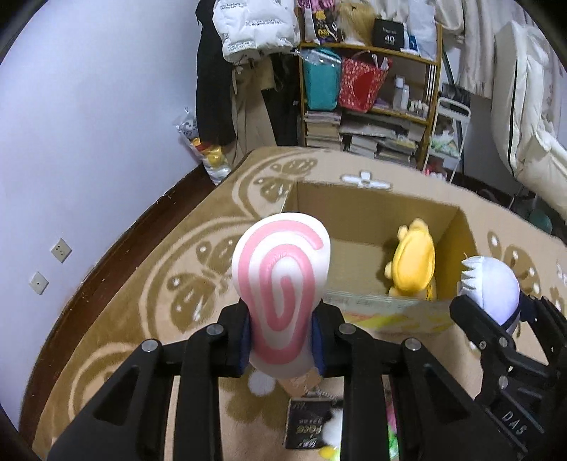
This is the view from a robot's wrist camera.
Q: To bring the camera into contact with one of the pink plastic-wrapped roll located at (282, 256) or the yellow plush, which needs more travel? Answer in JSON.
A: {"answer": "the yellow plush"}
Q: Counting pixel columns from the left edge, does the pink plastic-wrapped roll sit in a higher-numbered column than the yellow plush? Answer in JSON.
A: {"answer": "no"}
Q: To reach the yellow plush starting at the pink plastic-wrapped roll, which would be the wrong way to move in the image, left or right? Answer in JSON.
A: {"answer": "left"}
